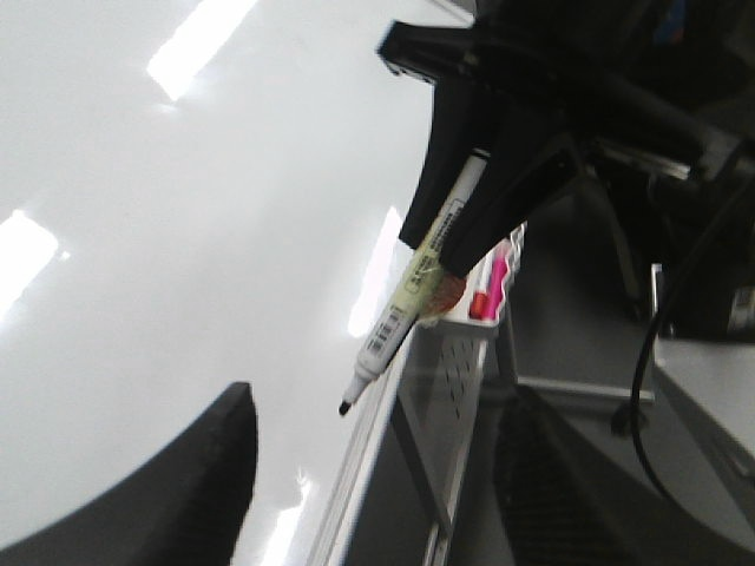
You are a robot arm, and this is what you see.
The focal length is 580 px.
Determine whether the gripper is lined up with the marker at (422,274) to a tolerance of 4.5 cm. yes
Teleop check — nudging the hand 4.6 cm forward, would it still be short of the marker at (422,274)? yes
